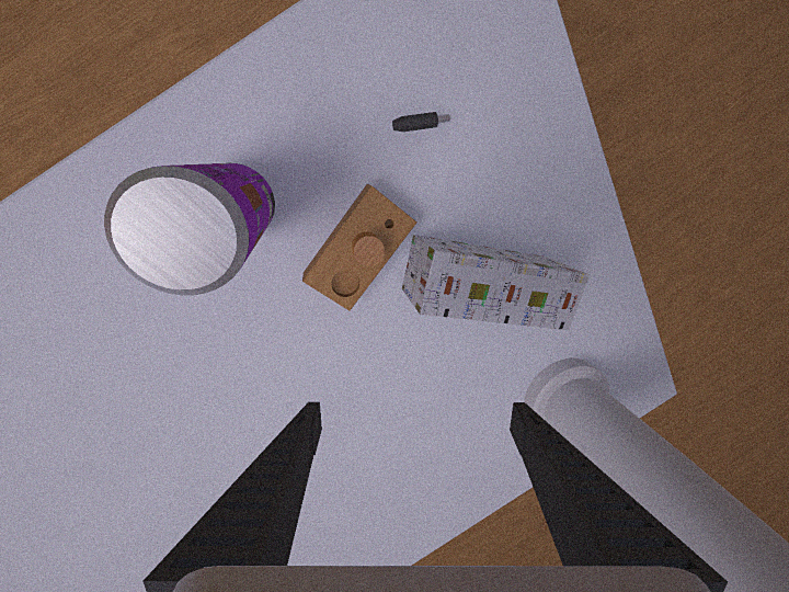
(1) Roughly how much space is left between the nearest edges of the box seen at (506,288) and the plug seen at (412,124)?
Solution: approx. 78 millimetres
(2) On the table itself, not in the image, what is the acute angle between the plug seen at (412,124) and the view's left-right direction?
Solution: approx. 8°
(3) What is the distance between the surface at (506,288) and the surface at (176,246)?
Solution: approx. 213 millimetres
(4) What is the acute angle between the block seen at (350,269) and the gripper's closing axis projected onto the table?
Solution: approx. 52°
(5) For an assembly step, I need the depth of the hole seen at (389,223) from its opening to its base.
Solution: approx. 11 millimetres
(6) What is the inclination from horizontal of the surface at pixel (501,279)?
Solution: approx. 0°
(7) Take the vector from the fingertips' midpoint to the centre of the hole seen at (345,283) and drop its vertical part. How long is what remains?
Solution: approx. 23 millimetres
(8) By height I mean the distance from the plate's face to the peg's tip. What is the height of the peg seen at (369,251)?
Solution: approx. 16 millimetres
